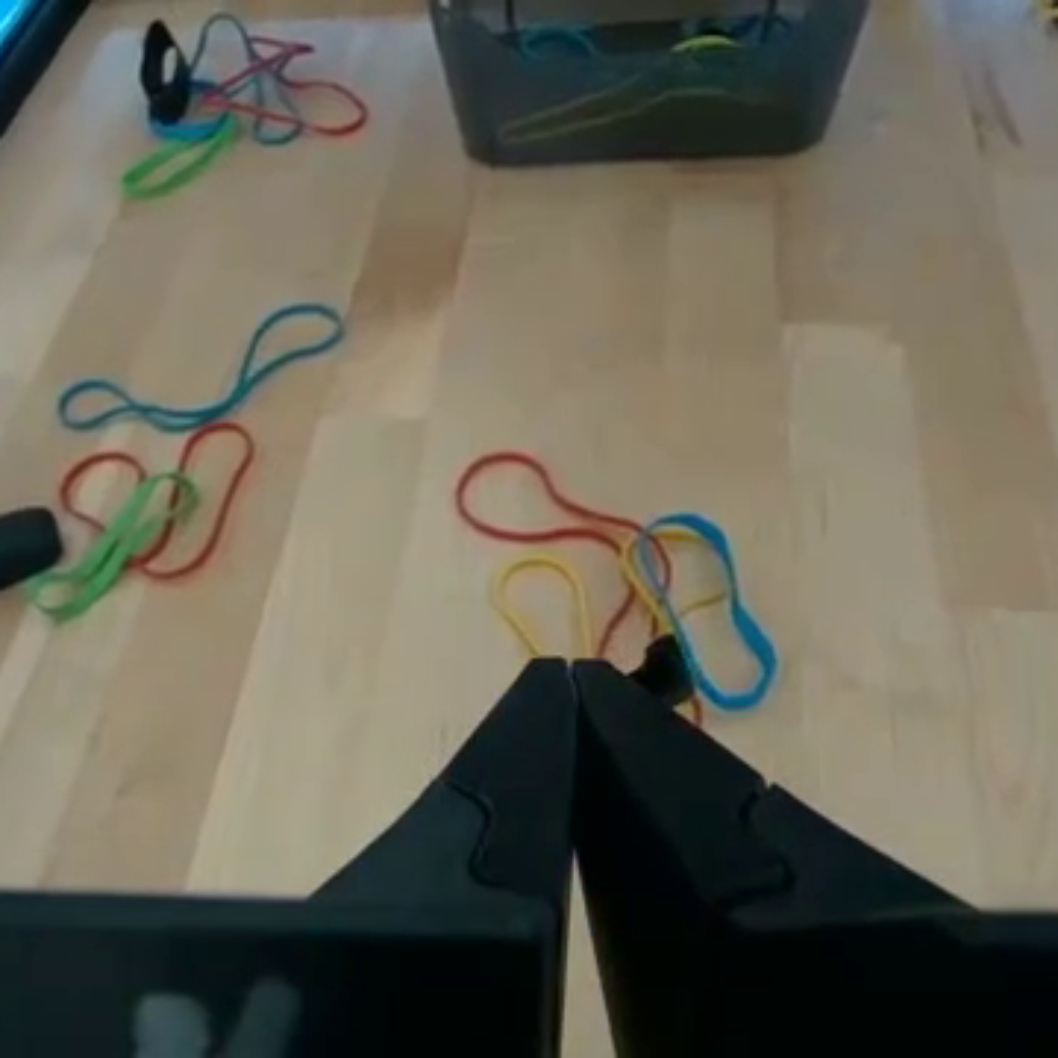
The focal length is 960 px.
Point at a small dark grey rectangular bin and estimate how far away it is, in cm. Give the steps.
Location: (592, 77)
Opposite edges: (451, 82), (841, 82)
Size in pixels = 841 - 451 = 390 px
Actual size ≈ 17.7 cm
Depth = focal length · actual size / size in pixels = 960 · 17.7 / 390 = 43.6 cm
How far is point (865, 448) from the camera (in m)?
0.35
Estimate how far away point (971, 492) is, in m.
0.34
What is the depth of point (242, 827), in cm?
30.1
